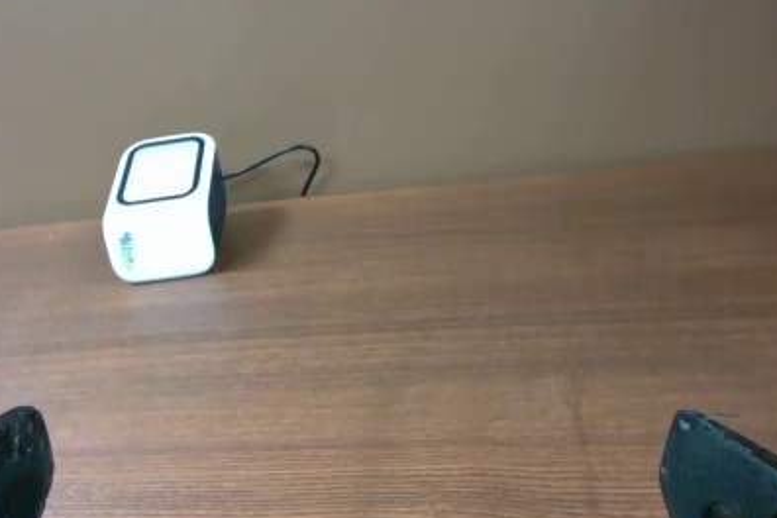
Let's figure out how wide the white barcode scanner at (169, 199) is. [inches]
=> Approx. 3.9 inches.
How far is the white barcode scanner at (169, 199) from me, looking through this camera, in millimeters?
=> Approx. 523 millimeters.
